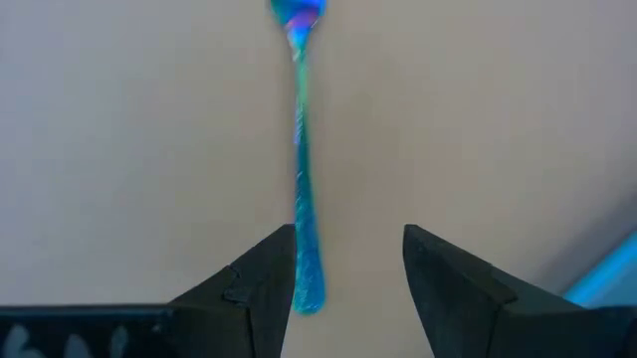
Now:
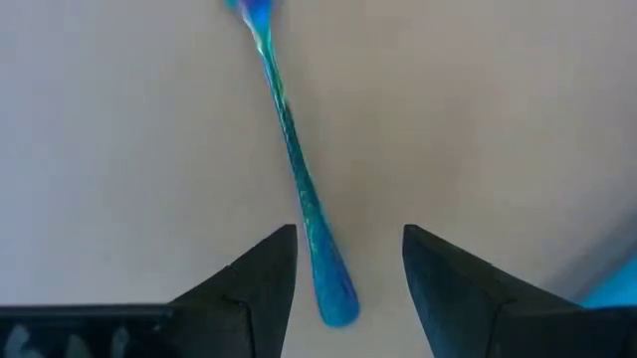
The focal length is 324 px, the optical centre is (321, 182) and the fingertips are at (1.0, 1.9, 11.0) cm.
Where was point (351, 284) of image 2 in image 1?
[322, 275]
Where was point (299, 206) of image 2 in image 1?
[293, 207]
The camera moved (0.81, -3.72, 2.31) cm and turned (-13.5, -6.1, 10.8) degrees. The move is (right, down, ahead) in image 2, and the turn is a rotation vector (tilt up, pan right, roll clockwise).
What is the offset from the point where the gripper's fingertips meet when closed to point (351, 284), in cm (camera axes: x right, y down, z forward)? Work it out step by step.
Match in image 1: (322, 275)
Lens distortion: small
With the camera's turn undone = (322, 275) rotated by (13.5, 6.1, -10.8) degrees = (366, 192)
Disparity in y = 192 - 284 = -92 px
Pixels from centre = 192 - 182 = 10 px
Depth = (focal length * move down - pixels from centre * move ahead) / disparity = (324 * (-3.72) - 10 * 2.31) / (-92) = (-1205.28 - 23.1) / (-92) = -1228.38 / (-92) = 13.4 cm
Right of the camera = (x - centre x) * depth / focal length = (351 - 321) * 13.4 / 324 = 1.2 cm
Down from the camera = (y - centre y) * depth / focal length = (284 - 182) * 13.4 / 324 = 4.2 cm
From the fingertips = (right, down, depth) - fingertips = (1.2, 4.2, 13.4) - (1.0, 1.9, 11.0) = (0.2, 2.3, 2.4) cm
Between the fingers? no
